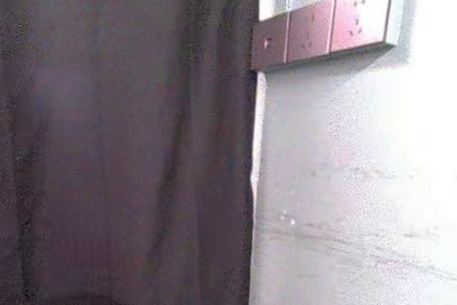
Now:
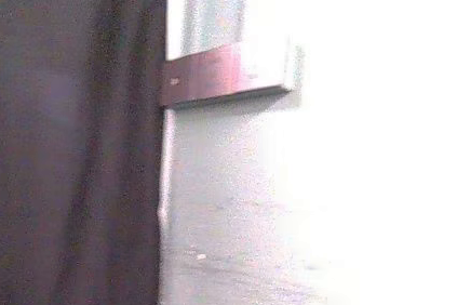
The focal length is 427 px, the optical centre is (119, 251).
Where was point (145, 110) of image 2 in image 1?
[235, 76]
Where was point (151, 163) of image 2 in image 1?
[242, 129]
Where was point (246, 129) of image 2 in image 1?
[345, 89]
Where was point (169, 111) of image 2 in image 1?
[260, 75]
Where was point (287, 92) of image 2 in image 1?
[392, 47]
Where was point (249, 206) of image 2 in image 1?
[345, 170]
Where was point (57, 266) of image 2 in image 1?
[150, 233]
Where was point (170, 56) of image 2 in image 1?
[262, 16]
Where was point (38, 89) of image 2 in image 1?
[129, 64]
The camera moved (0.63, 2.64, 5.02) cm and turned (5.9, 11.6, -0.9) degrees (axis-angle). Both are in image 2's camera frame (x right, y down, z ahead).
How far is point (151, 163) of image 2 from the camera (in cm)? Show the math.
Match in image 1: (242, 129)
Lens distortion: small
Without the rotation = (242, 129) rotated by (-5.9, -11.6, 0.9) degrees = (152, 180)
Parallax in y = 180 − 163 = 17 px
Pixels from centre = 180 − 251 = -71 px
Depth = (focal length × move down − pixels from centre × move ahead) ÷ parallax = (427 × 2.64 − (-71) × 5.02) ÷ 17 = (1127.28 − (-356.42)) ÷ 17 = 1483.7 ÷ 17 = 87.3 cm
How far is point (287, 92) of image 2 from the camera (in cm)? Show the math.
Match in image 1: (392, 47)
Lens distortion: small
Without the rotation = (392, 47) rotated by (-5.9, -11.6, 0.9) degrees = (277, 118)
Parallax in y = 118 − 92 = 26 px
Pixels from centre = 118 − 251 = -133 px
Depth = (focal length × move down − pixels from centre × move ahead) ÷ parallax = (427 × 2.64 − (-133) × 5.02) ÷ 26 = (1127.28 − (-667.66)) ÷ 26 = 1794.94 ÷ 26 = 69.0 cm
